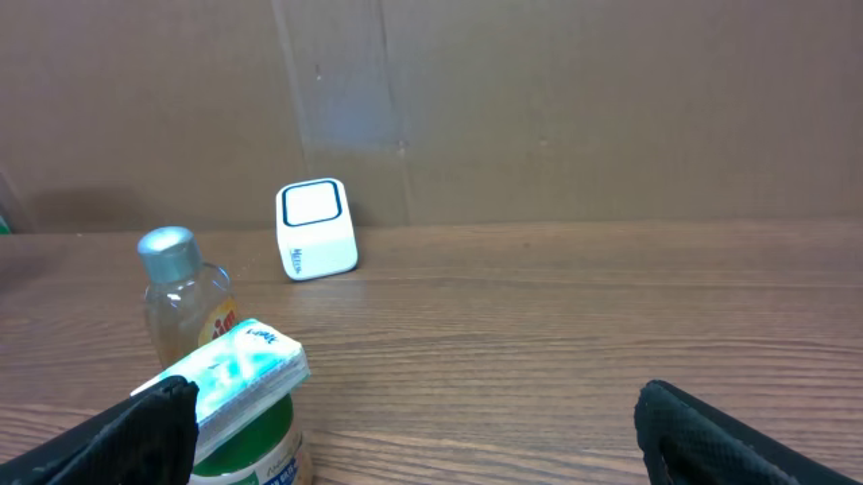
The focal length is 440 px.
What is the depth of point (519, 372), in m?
0.357
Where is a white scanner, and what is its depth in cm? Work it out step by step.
Location: (314, 231)
Endpoints: (277, 236), (351, 221)
Span in pixels = √((351 − 277)² + (236 − 221)²) = 76 px
Real span ≈ 8.8 cm
Depth = focal length × real span / span in pixels = 440 × 8.8 / 76 = 50.9 cm
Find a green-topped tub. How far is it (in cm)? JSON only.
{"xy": [259, 439], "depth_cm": 23.0}
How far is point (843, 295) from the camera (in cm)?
40.2
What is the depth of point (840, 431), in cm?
27.9
